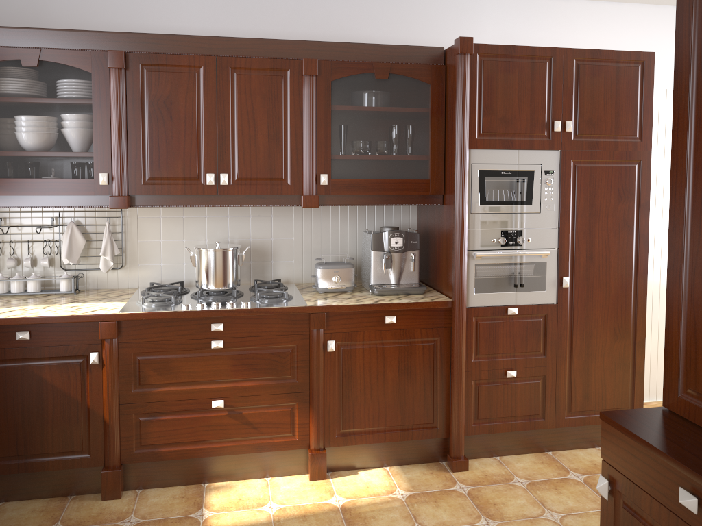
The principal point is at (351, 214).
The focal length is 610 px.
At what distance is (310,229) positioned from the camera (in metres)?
3.34

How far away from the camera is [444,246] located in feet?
9.89

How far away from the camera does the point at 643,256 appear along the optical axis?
309 centimetres

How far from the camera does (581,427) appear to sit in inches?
122

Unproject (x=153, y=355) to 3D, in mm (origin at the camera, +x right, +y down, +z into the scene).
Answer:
(-868, 620, 2659)

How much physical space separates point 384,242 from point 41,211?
68.1 inches

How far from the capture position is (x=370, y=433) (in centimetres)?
287

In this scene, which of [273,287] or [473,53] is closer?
[473,53]

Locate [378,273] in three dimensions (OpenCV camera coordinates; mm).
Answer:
(136, 298, 3052)

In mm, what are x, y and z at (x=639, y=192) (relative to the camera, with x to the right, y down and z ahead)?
(1463, -111, 3076)

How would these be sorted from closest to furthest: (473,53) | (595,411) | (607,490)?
(607,490), (473,53), (595,411)

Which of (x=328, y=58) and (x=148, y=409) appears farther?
(x=328, y=58)

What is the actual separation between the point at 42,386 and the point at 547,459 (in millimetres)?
2373

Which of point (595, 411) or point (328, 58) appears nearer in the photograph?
point (328, 58)

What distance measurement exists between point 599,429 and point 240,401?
72.7 inches

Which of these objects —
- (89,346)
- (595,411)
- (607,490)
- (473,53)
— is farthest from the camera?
(595,411)

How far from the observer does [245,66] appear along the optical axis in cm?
277

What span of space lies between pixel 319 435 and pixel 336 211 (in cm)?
118

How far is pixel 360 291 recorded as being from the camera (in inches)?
122

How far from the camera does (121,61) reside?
263 cm

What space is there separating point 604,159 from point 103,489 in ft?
9.10

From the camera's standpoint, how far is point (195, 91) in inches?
108

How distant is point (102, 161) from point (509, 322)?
2.05 m
